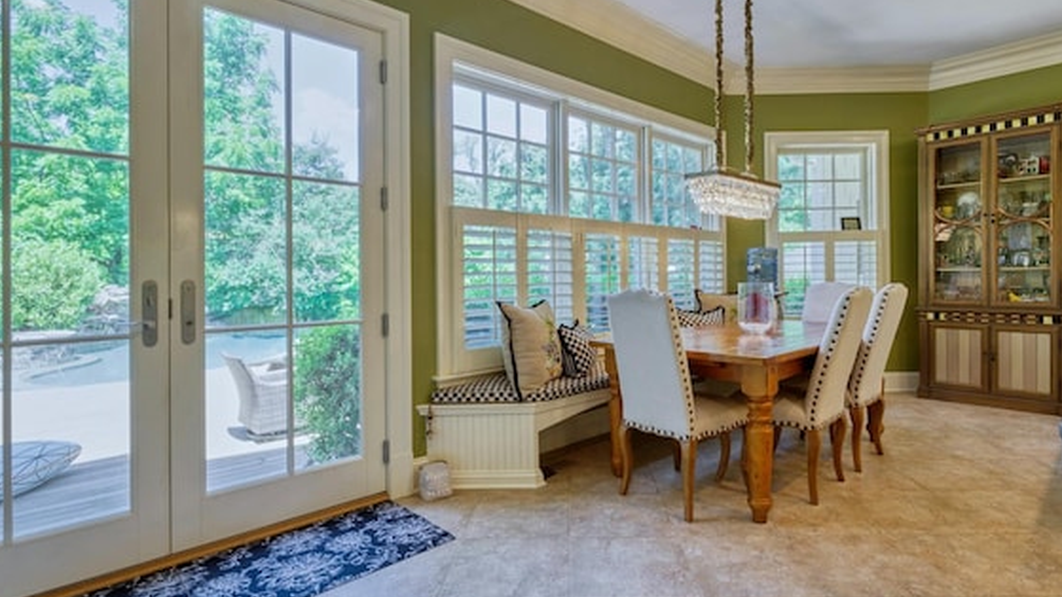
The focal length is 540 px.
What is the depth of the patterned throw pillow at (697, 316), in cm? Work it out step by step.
Edge pixels: (677, 318), (725, 316)
Real span ≈ 35.1 cm
Span in the image = √((725 - 677)² + (318 - 316)²) = 48 px
Depth = focal length × real span / span in the image = 540 × 35.1 / 48 = 394.9 cm
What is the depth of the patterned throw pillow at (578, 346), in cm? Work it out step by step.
Edge pixels: (574, 322), (582, 378)
Real span ≈ 32.5 cm
Span in the image = √((582 - 574)² + (378 - 322)²) = 57 px
Depth = focal length × real span / span in the image = 540 × 32.5 / 57 = 307.9 cm
